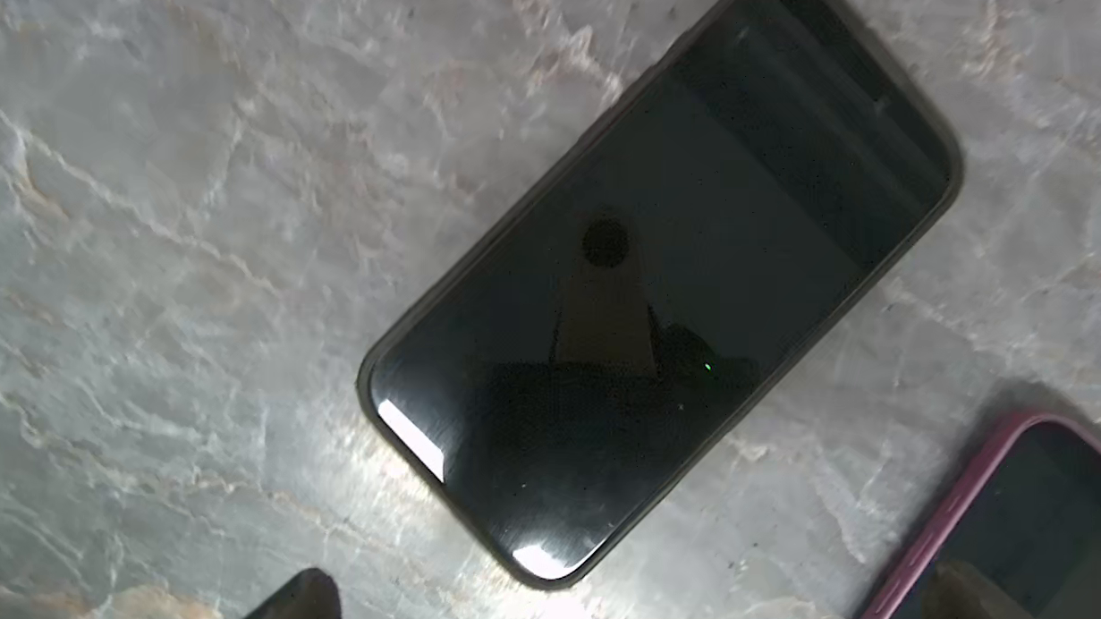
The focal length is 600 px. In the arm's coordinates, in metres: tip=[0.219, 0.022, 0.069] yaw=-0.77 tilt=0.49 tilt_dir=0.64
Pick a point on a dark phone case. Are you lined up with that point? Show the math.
Dark phone case: pixel (583, 145)
Spot straight below the gripper: (609, 492)
Gap right in the image ~ -0.007 m
Gap up in the image ~ 0.080 m
Image right, in the arm's axes = (cos(yaw), sin(yaw)) = (cos(-0.77), sin(-0.77)) = (0.718, -0.696)
Image up, in the arm's axes = (-sin(yaw), cos(yaw)) = (0.696, 0.718)
Move = gap right * image right + gap up * image up = -0.007 * (0.718, -0.696) + 0.080 * (0.696, 0.718) = (0.051, 0.062) m
Goal = tip + move = (0.219, 0.022) + (0.051, 0.062) = (0.270, 0.084) m
Length of the move = sqrt(0.051**2 + 0.062**2) = 0.080 m
Lined up (within 0.02 m)? 0.080 >= 0.02, so no
